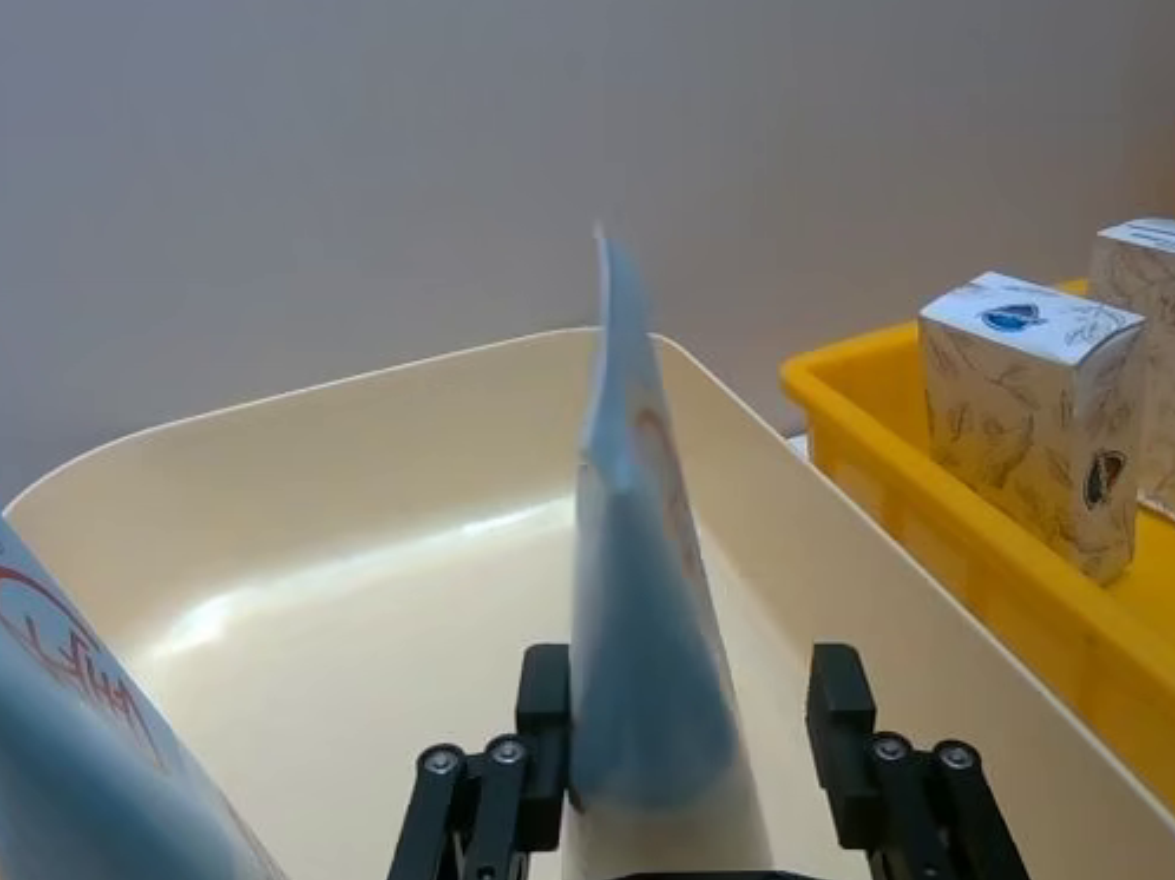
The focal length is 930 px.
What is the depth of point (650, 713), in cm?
14.8
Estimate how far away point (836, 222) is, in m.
0.411
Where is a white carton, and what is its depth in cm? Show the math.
Position in the image: (1032, 366)
Opposite edges: (931, 420), (1138, 433)
Size in pixels = √((1138 - 931)² + (433 - 420)²) = 207 px
Physical size ≈ 6.4 cm
Distance from the camera = focal length × physical size / size in pixels = 930 × 6.4 / 207 = 28.8 cm
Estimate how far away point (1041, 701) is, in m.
0.186
